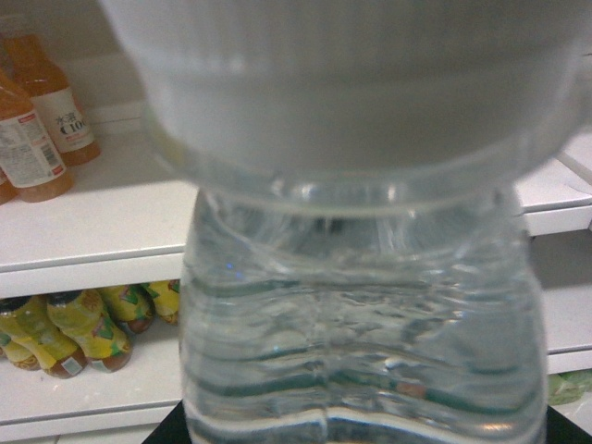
| depth reading for the spot at pixel (42, 425) | 57 centimetres |
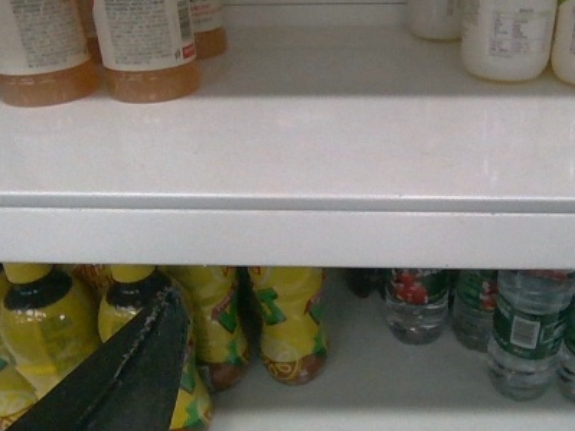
| depth reading for the spot at pixel (124, 428) | 8 centimetres |
